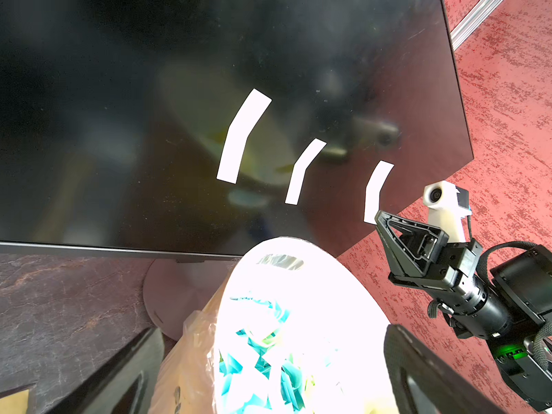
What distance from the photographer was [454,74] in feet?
0.798

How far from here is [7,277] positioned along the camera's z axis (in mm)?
327

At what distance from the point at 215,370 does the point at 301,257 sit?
0.191 metres

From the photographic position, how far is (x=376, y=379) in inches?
12.07

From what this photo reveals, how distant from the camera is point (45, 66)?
121 millimetres

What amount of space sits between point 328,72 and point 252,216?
0.579 feet

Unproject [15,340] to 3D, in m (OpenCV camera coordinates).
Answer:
(-0.337, 0.162, 0.296)

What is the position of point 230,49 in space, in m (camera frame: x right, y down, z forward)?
(-0.029, -0.094, 0.147)

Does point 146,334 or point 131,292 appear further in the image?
point 131,292

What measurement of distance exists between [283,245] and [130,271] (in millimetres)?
329

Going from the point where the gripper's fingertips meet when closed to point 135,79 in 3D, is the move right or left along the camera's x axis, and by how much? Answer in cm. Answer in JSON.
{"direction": "left", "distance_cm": 8.5}

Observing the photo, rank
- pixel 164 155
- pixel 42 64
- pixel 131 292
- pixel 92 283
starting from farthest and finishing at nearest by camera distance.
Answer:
1. pixel 131 292
2. pixel 92 283
3. pixel 164 155
4. pixel 42 64

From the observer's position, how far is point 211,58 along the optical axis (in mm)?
147

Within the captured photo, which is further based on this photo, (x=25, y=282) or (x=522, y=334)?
(x=25, y=282)

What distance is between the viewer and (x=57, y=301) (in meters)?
0.345

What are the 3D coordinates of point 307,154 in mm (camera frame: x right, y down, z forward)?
(33, -53, 250)

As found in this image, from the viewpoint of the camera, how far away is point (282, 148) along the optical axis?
0.757 feet

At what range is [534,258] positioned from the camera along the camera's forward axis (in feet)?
0.903

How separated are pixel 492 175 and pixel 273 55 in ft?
2.493

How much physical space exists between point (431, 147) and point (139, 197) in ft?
1.252

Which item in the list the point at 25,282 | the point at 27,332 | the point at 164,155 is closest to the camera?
the point at 164,155

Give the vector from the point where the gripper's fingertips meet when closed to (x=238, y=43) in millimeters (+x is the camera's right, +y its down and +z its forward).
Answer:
(-23, -147, 51)

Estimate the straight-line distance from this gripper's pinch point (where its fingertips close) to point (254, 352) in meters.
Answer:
0.192

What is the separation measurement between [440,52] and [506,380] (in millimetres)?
359

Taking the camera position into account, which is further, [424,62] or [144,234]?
[144,234]

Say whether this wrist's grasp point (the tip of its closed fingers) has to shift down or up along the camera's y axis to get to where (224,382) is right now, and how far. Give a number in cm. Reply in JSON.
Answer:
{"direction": "down", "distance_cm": 11.9}

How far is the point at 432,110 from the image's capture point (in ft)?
0.903
